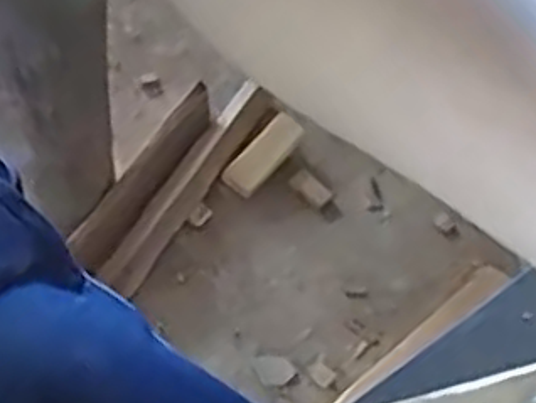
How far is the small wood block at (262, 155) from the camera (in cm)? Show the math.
Edge pixels: (297, 121), (230, 190)
True size ≈ 13.6 cm
Size in the image = sqrt((297 - 230)^2 + (190 - 121)^2) = 96 px
Focal length ≈ 960 px
Distance = focal length * true size / size in the image = 960 * 13.6 / 96 = 136.0 cm
